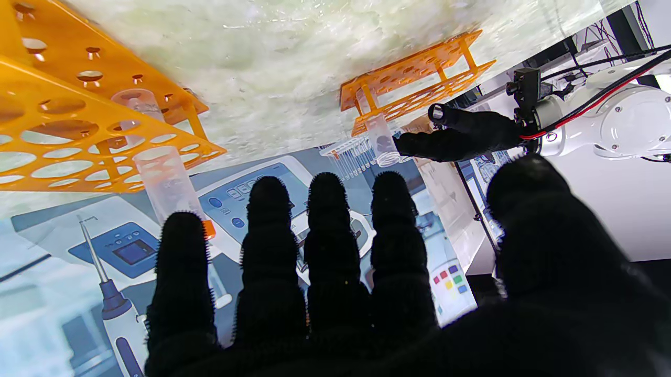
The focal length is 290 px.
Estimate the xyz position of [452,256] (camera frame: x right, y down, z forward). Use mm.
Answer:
(579, 328, 1390)

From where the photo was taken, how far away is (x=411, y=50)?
0.372m

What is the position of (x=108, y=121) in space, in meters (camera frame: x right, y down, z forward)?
(-0.114, -0.034, 0.143)

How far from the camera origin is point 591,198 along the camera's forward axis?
303.3 centimetres

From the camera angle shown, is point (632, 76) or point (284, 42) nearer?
point (284, 42)

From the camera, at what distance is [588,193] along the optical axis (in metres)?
3.026

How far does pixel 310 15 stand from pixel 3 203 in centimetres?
40.3

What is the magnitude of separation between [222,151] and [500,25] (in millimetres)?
439

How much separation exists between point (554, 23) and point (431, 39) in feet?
1.198

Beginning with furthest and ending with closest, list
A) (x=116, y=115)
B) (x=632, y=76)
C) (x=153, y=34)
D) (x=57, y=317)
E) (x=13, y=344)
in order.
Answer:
1. (x=57, y=317)
2. (x=13, y=344)
3. (x=632, y=76)
4. (x=153, y=34)
5. (x=116, y=115)

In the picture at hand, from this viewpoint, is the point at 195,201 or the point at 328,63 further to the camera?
the point at 328,63

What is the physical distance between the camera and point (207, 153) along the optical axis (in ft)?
0.839

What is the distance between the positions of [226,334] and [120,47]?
22.27 inches

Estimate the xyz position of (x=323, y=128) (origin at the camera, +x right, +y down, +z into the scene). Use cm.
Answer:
(-2.0, -12.4, 57.9)

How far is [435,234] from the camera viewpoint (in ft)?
4.459

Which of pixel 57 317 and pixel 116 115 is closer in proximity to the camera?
pixel 116 115

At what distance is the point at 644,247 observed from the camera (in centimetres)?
297.5

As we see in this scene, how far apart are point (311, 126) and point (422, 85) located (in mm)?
241

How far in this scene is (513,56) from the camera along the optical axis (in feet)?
2.230

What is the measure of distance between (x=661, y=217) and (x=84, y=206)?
4.308 meters

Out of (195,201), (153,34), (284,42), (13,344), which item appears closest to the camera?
(153,34)

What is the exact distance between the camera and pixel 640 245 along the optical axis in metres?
2.976

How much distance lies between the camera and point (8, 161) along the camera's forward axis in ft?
0.791
